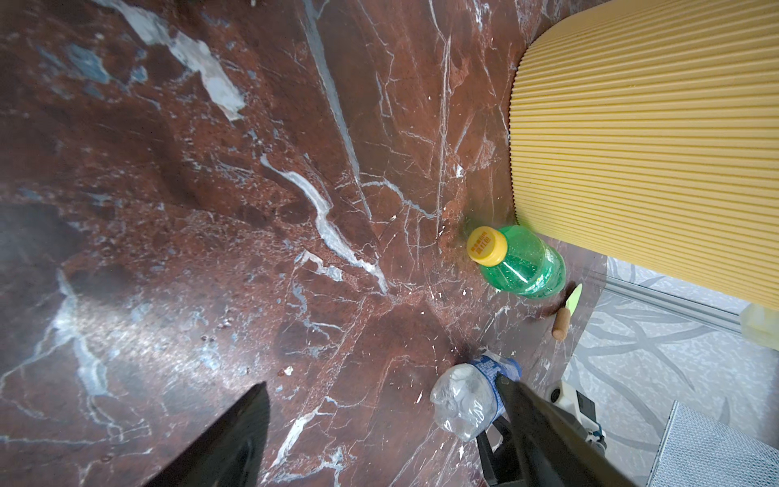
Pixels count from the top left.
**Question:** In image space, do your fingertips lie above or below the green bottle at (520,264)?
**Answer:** The fingertips appear below the green bottle at (520,264) in the image.

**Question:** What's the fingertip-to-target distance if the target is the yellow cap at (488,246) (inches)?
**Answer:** Something like 6.4 in.

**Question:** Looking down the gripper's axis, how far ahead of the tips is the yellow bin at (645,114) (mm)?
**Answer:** 142 mm or so.

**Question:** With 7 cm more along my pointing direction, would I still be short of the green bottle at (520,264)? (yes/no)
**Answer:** Yes

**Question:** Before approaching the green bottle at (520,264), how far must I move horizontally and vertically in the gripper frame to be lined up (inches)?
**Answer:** The alignment correction needed for the green bottle at (520,264) in the end effector's frame is 4.8 in right and 1.5 in down.

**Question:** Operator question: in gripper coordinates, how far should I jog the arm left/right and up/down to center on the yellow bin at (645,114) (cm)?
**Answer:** The in-plane displacement from the gripper axis to the yellow bin at (645,114) amounts to 18.0 cm right and 7.7 cm up.

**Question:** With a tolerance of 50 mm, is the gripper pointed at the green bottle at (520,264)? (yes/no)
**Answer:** No

